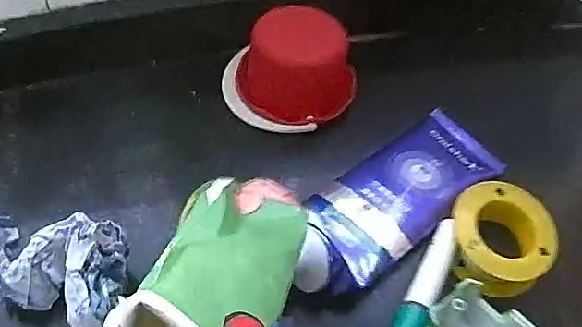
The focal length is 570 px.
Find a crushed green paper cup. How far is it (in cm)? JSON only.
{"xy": [207, 284], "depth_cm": 12.8}
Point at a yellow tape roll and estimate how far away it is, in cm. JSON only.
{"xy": [502, 237], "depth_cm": 26.9}
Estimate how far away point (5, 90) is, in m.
0.322
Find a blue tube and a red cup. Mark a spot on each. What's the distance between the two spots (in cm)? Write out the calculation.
Blue tube: at (406, 192), depth: about 27.0 cm
Red cup: at (297, 67), depth: about 28.0 cm
Offset in the image plane: about 8.2 cm
Depth offset = 28.0 - 27.0 = 1.0 cm
Distance = sqrt(offset in the image plane^2 + depth offset^2) = sqrt(8.2^2 + 1.0^2) = 8.3 cm
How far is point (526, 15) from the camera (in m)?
0.364
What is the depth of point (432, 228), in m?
0.265
